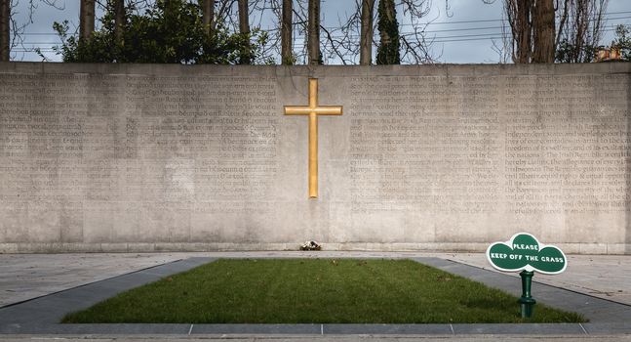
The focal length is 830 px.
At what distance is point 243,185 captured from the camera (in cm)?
1762

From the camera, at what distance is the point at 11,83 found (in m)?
17.4

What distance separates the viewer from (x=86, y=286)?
32.9 feet

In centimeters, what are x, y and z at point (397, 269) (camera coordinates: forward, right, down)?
(1289, 127, 153)

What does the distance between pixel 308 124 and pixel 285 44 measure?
6910 millimetres

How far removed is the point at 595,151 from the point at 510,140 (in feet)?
5.79

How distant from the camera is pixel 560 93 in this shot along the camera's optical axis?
17500 millimetres

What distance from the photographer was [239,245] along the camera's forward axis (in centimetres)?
1761

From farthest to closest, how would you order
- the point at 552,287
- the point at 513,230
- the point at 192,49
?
the point at 192,49 → the point at 513,230 → the point at 552,287

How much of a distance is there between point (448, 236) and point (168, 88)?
22.1 ft

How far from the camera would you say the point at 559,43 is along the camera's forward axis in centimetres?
3194

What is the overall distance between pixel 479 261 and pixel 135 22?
36.9 feet

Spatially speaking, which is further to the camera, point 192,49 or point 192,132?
point 192,49

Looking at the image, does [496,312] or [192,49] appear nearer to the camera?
[496,312]

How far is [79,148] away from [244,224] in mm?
3820

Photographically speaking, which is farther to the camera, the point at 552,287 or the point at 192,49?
the point at 192,49

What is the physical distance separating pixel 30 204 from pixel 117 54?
5352 mm

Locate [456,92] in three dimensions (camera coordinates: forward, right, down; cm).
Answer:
(1770, 302, -168)

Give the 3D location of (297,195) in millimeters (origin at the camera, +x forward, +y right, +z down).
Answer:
(17641, -374, 530)

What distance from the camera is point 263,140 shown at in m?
17.7

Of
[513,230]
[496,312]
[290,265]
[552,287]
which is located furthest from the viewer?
[513,230]

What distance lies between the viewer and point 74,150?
1742 centimetres

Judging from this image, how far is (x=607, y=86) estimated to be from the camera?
17.4 metres
